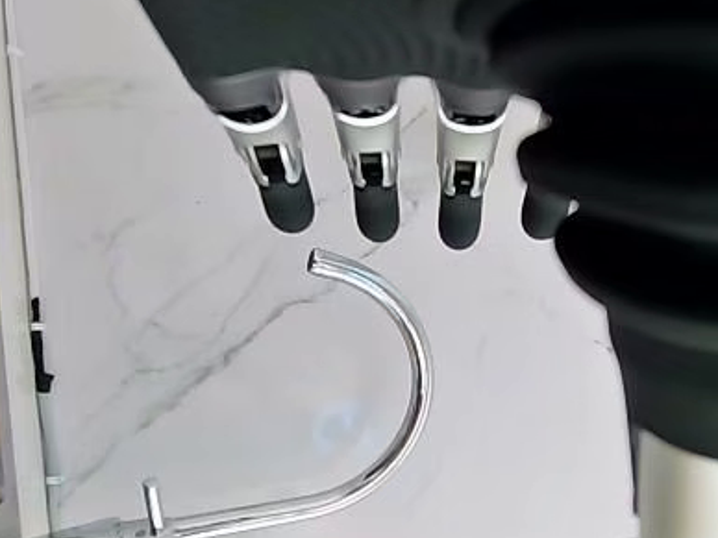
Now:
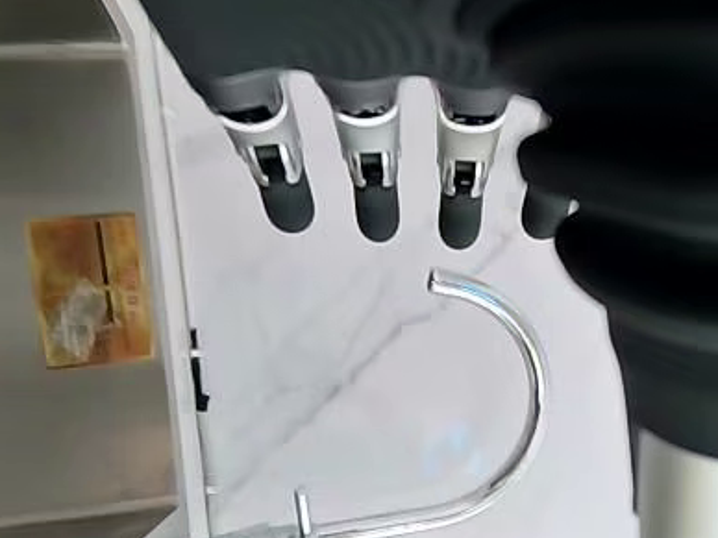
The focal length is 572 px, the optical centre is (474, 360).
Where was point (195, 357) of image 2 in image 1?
[36, 331]
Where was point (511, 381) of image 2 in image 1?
[397, 369]
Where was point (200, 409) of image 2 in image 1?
[42, 390]
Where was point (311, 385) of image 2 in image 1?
[176, 366]
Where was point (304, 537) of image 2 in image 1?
[155, 532]
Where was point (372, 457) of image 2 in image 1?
[244, 444]
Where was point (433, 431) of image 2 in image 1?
[313, 418]
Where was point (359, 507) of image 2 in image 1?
[228, 497]
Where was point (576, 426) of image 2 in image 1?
[461, 415]
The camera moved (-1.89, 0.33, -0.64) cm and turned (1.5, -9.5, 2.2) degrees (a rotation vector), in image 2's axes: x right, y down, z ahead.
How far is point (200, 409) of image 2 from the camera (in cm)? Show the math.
In image 1: (42, 390)
Lens distortion: small
Without the rotation = (42, 390) rotated by (-1.5, 9.5, -2.2) degrees = (176, 415)
Shift in x = 176 - 200 = -24 px
Pixels from centre = 176 - 474 = -298 px
Depth = (focal length * move right - pixels from centre * move ahead) / shift = (572 * (-1.89) - (-298) * (-0.64)) / (-24) = (-1081.08 - 190.72) / (-24) = -1271.8 / (-24) = 53.0 cm
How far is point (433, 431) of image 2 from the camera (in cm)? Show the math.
In image 1: (313, 418)
Lens distortion: small
Without the rotation = (313, 418) rotated by (-1.5, 9.5, -2.2) degrees = (414, 435)
Shift in x = 414 - 433 = -19 px
Pixels from centre = 414 - 474 = -60 px
Depth = (focal length * move right - pixels from centre * move ahead) / shift = (572 * (-1.89) - (-60) * (-0.64)) / (-19) = (-1081.08 - 38.4) / (-19) = -1119.48 / (-19) = 58.9 cm
